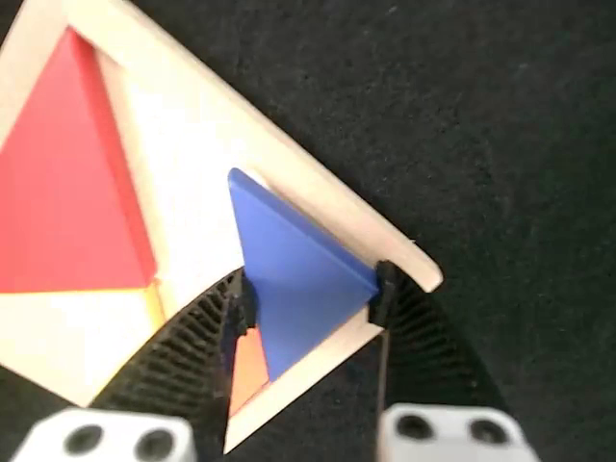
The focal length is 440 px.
In this picture, how far from the camera is the surface at [538, 63]? Answer in cm. Answer in JSON.
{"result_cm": 10.7}
Give the depth of the surface at [411, 339] relative to the camera. Answer in cm. Answer in JSON.
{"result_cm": 9.8}
Find which of the surface at [480, 158] and the surface at [327, 368] lies farther from the camera. Answer in JSON.
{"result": "surface at [327, 368]"}
Estimate depth: the surface at [27, 68]. Answer in cm. Answer in JSON.
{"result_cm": 10.6}
Find the distance between the surface at [345, 129] and the camera. Answer in cm. Answer in JSON.
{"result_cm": 11.5}
Let me check the distance from the surface at [327, 368] to the surface at [480, 158]. Answer in cm. Answer in JSON.
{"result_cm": 8.1}
Camera distance of the surface at [226, 115]? Answer in cm. Answer in JSON.
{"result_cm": 11.1}
